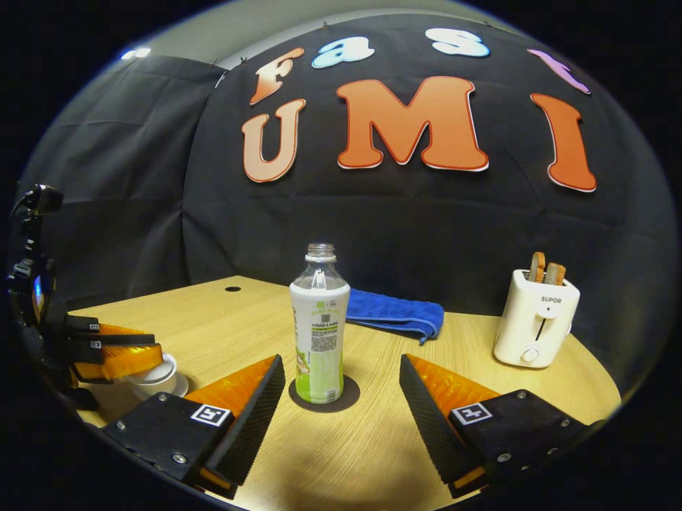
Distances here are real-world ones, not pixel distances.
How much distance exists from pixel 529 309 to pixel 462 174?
0.325 meters

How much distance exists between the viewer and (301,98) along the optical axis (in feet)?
1.785

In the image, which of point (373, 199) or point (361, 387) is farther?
point (373, 199)

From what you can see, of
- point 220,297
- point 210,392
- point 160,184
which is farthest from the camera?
point 160,184

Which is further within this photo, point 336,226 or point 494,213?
point 336,226

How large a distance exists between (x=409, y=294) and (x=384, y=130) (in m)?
0.455

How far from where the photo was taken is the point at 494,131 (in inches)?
13.02

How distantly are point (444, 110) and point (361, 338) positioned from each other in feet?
1.928

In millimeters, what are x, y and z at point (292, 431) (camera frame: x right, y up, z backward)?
(-53, -220, -173)

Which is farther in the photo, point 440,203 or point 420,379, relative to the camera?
point 440,203

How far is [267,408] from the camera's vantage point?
0.090 metres

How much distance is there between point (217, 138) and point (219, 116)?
14.9 cm

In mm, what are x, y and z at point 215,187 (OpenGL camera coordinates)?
(-516, 325, -796)

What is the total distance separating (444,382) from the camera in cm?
9.7

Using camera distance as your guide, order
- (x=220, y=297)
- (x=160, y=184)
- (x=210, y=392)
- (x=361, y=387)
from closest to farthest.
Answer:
(x=210, y=392), (x=361, y=387), (x=220, y=297), (x=160, y=184)

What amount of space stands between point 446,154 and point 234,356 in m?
0.603

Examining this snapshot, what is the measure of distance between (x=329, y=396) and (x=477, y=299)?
418 mm

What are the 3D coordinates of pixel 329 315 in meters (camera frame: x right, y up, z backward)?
(-0.011, -0.062, -0.201)

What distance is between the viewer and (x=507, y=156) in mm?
335

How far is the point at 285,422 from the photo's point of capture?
0.187 m

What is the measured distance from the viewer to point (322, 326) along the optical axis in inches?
7.90

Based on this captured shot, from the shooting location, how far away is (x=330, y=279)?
0.207 meters

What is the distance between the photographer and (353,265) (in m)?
0.584
